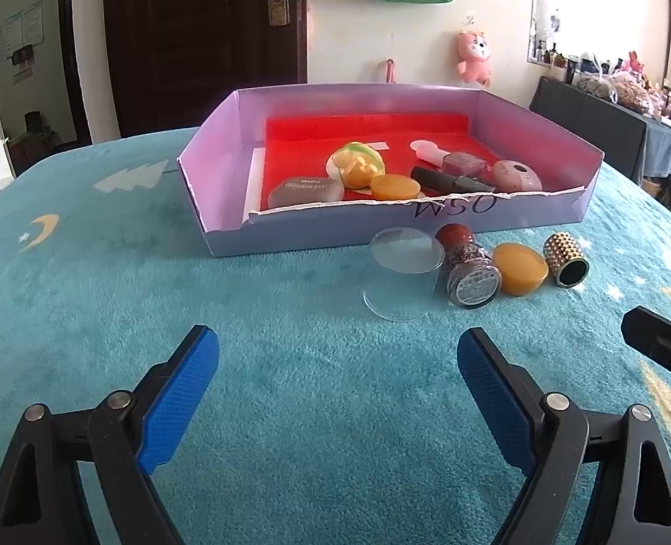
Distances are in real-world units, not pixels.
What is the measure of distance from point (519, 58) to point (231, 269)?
157.4 centimetres

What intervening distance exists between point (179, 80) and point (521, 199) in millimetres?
1129

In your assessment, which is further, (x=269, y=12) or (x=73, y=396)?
(x=269, y=12)

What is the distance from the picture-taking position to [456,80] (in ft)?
3.79

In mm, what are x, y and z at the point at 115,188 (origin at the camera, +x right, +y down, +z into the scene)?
(-229, -82, 284)

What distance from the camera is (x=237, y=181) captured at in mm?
284

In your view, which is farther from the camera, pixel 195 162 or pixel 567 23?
pixel 567 23

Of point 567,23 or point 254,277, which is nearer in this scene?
point 254,277

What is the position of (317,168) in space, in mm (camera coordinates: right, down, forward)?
(-17, -97, 302)

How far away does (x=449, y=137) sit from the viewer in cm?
36.5

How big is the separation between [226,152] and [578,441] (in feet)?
0.99

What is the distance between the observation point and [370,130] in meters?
0.36

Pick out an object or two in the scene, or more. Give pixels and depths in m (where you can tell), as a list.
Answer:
- lilac cardboard box (339, 230): 0.193 m
- red-capped jar (466, 268): 0.159 m
- gold studded cylinder (566, 260): 0.168 m
- dark door (209, 3): 0.709 m
- clear plastic cup (401, 274)

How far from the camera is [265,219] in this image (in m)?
0.17

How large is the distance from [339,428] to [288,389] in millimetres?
28

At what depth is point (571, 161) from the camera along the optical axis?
0.761ft

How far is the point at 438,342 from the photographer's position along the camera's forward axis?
0.504 feet

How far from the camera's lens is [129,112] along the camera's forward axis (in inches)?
39.85
